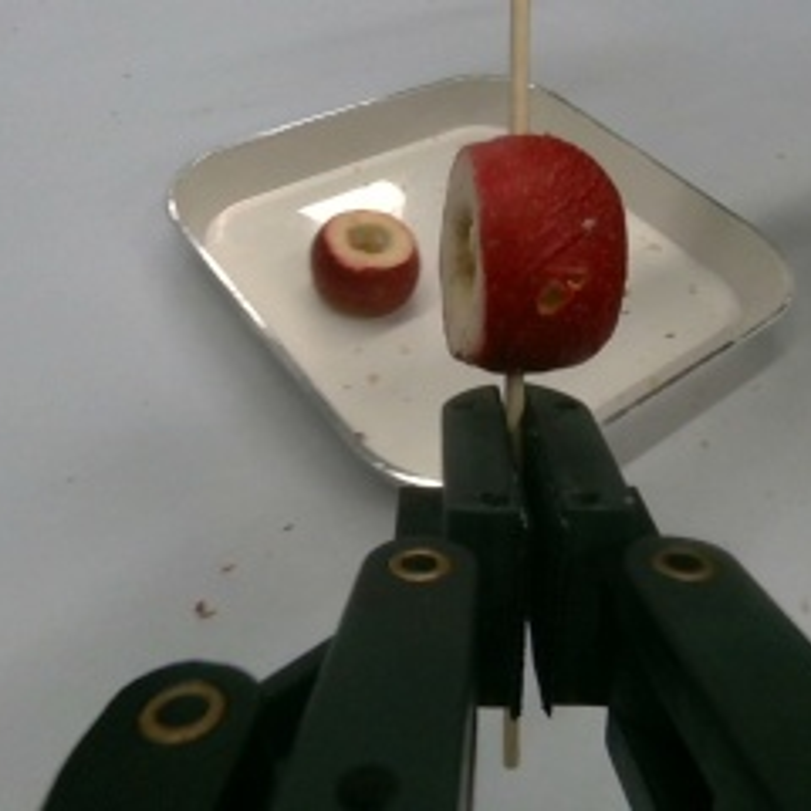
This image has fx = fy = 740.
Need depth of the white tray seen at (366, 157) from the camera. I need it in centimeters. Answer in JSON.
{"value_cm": 26.3}
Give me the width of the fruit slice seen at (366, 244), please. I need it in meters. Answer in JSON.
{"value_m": 0.029}
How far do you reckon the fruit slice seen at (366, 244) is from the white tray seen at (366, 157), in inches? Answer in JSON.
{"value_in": 2.6}
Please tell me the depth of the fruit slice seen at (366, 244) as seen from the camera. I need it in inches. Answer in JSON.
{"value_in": 8.4}
